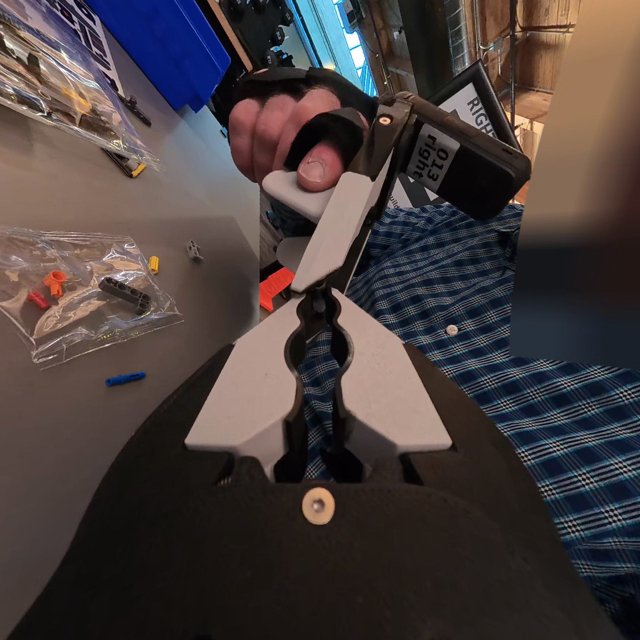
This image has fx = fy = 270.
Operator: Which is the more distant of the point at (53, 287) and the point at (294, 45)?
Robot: the point at (294, 45)
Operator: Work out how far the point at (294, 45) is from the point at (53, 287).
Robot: 6.529m
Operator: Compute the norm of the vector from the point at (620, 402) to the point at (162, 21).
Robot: 0.671m
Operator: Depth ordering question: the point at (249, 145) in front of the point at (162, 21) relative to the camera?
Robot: yes
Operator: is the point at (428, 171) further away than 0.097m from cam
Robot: yes
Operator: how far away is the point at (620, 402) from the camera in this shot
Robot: 0.203m
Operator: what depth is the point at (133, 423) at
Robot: 0.175m
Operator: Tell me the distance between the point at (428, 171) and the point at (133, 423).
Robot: 0.272m
